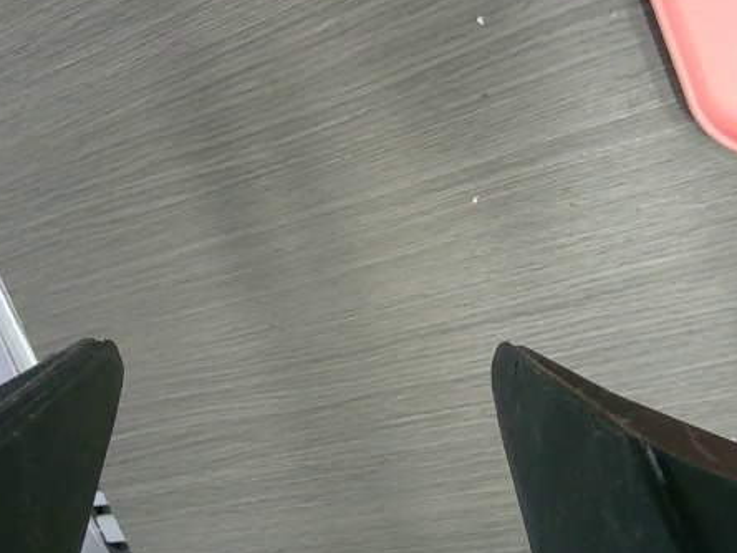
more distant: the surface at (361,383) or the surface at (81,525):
surface at (361,383)
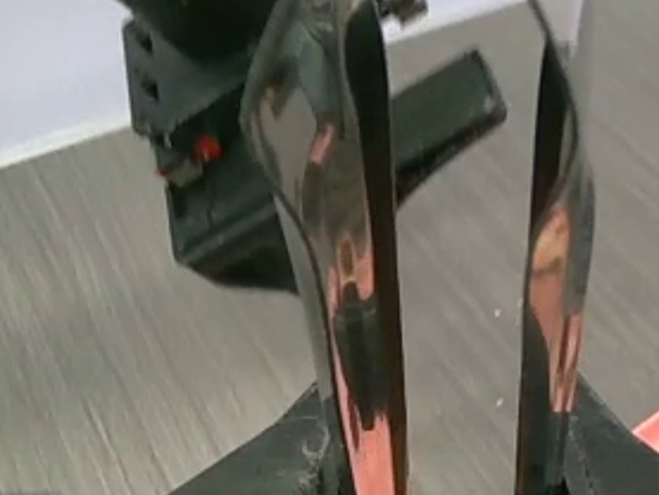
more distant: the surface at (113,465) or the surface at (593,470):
surface at (113,465)
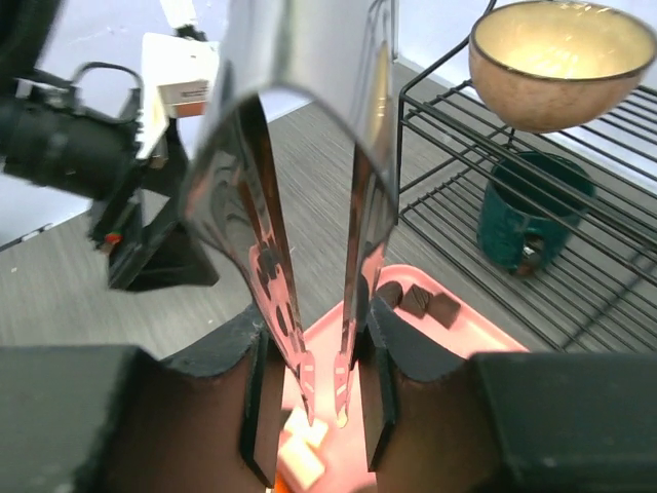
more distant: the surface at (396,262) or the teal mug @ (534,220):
surface at (396,262)
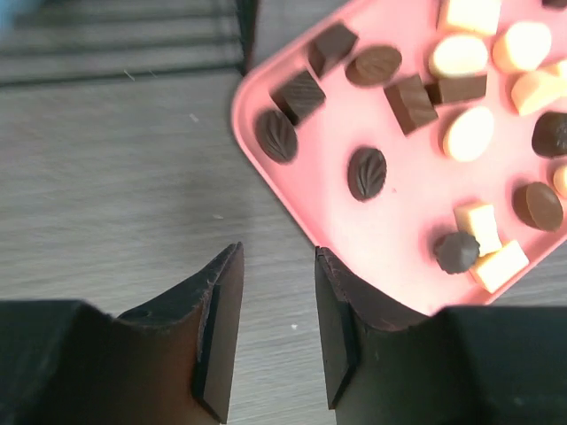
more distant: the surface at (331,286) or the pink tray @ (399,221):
pink tray @ (399,221)
